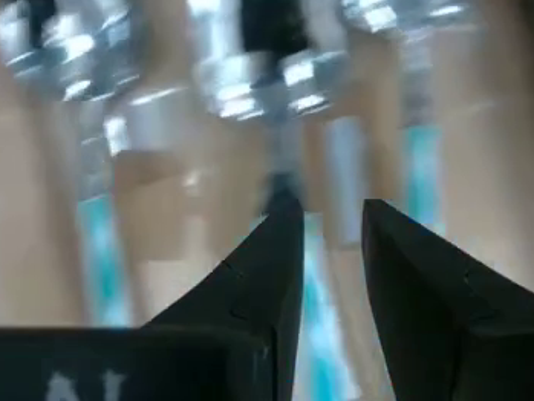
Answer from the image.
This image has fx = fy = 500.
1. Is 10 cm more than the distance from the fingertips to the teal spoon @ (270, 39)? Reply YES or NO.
YES.
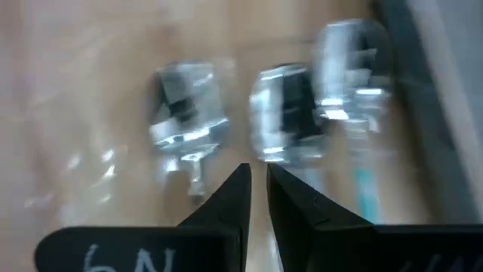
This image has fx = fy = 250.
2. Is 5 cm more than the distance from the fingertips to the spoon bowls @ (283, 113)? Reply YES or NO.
YES.
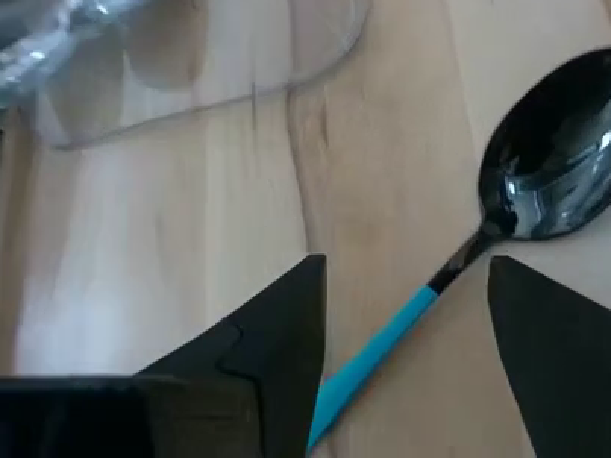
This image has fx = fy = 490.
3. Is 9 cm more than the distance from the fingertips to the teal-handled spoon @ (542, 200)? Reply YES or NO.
YES.
